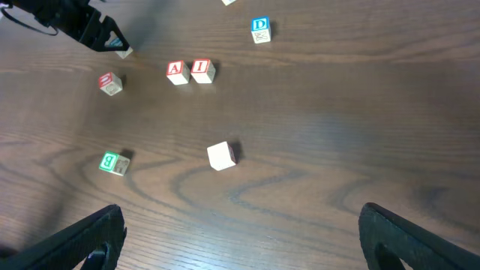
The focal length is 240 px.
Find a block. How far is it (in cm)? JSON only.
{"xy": [220, 152], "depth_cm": 34.8}
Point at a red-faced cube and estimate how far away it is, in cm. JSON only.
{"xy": [109, 81], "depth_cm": 47.1}
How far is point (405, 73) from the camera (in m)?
0.346
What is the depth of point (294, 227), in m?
0.311
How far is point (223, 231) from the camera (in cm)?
33.5
